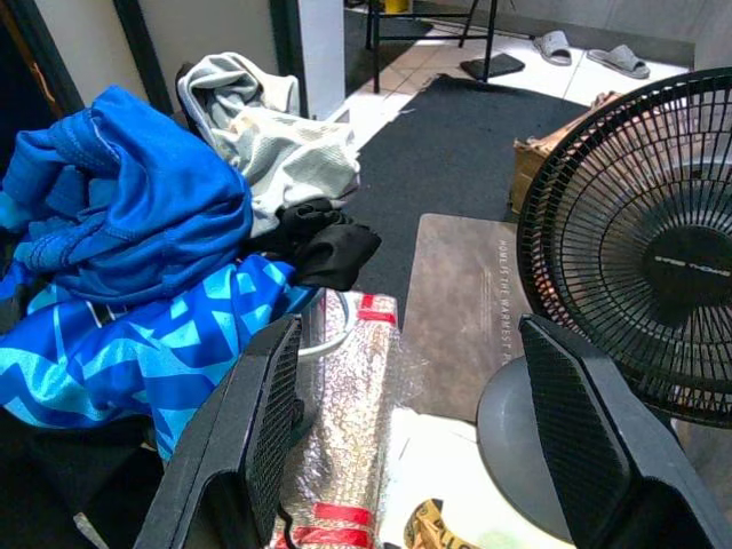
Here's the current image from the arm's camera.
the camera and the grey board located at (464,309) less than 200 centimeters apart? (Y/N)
Y.
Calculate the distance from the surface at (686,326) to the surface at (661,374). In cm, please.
About 6.5 centimeters apart.
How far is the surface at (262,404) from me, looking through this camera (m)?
Around 0.081 meters.
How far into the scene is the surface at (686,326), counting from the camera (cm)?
47.4 centimeters or so.
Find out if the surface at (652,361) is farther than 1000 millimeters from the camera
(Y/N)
N.
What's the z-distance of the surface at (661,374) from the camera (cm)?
About 50.6 centimeters from the camera.
